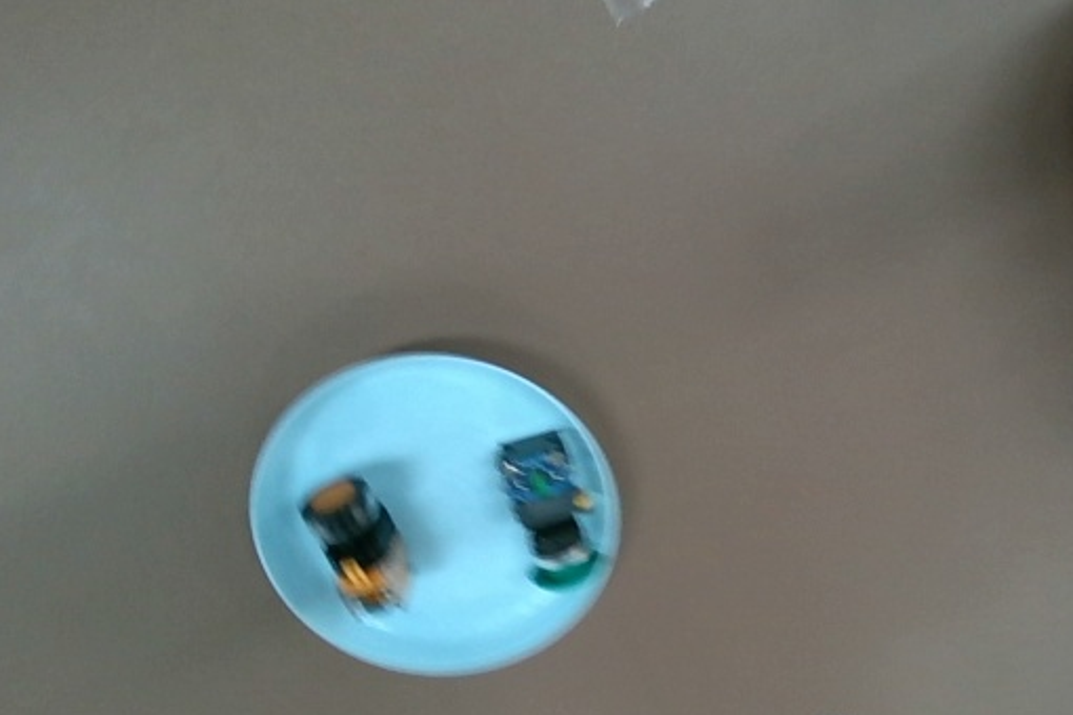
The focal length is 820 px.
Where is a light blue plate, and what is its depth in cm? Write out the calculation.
Location: (415, 425)
Edges: (251, 514), (619, 514)
Size in pixels = 619 - 251 = 368 px
True size: about 18.7 cm
Depth = focal length * true size / size in pixels = 820 * 18.7 / 368 = 41.7 cm
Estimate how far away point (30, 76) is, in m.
0.342
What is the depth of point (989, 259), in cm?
42.2
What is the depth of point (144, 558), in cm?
42.9
